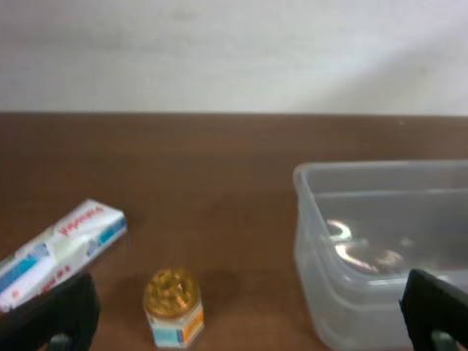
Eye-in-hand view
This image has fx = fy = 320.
Operator: How far into the scene is the container at x=396, y=217, counting from the camera? A rough figure will do.
Robot: 0.34 meters
Operator: Where's the small jar at x=173, y=306 relative to the claw, left or right?
Robot: left
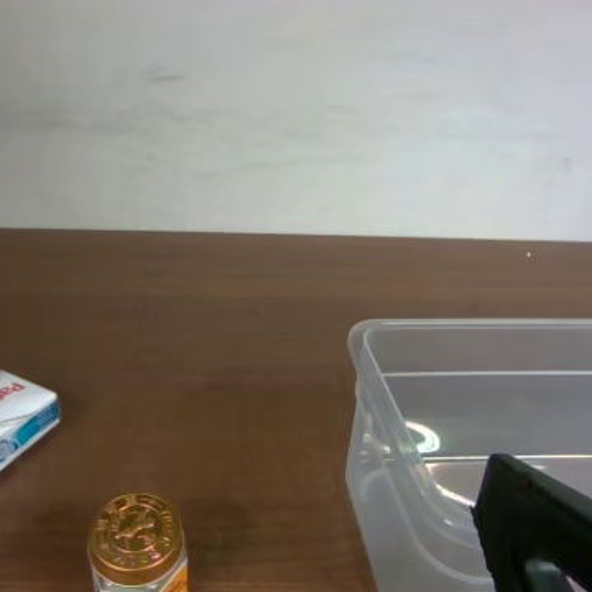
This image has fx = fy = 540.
Operator: How far into the scene is the small jar at x=137, y=545, counting from the camera? A rough figure will do.
Robot: 0.22 meters
Operator: Where's the toothpaste box at x=2, y=416 relative to the claw, left or right?
Robot: left
